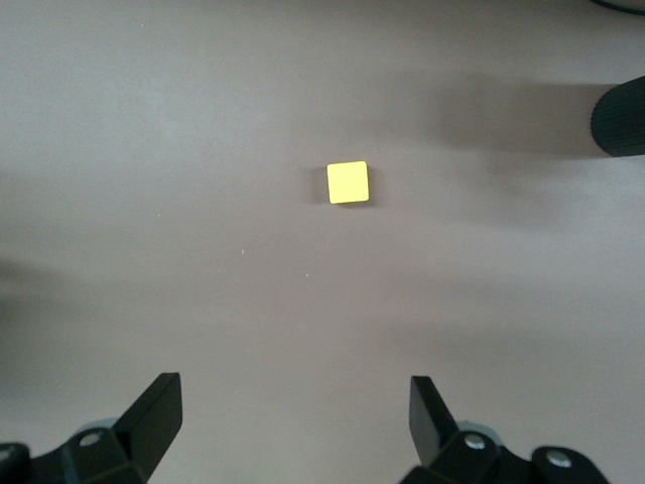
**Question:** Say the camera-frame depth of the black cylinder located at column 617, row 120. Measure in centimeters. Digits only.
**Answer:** 46.3

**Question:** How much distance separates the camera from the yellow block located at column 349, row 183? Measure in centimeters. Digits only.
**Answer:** 49.3

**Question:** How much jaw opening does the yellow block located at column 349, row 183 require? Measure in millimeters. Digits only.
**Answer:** 53

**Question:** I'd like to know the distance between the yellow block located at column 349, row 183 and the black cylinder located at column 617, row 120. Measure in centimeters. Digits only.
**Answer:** 32.9

